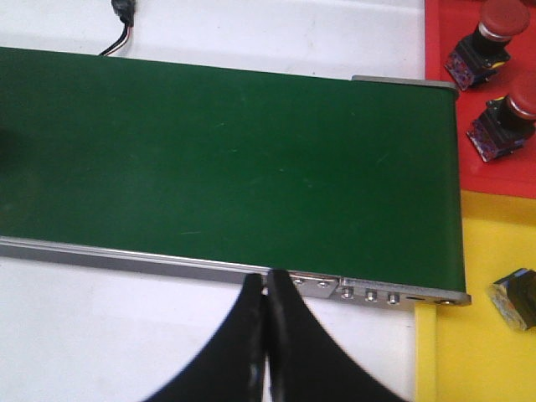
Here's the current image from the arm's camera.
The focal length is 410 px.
Input: Scanning this image left to right, as in English, would you reach the yellow tray @ x=471, y=359 before or after the centre?
Output: After
Input: If the image were rotated by two quarter turns, would the red button @ x=522, y=94 sit on the right or left?
Output: Left
Input: If the gripper's shell got scuffed by the red button @ x=522, y=94, which side, right or left in the camera's view, would the scuff least likely be on?
Output: Left
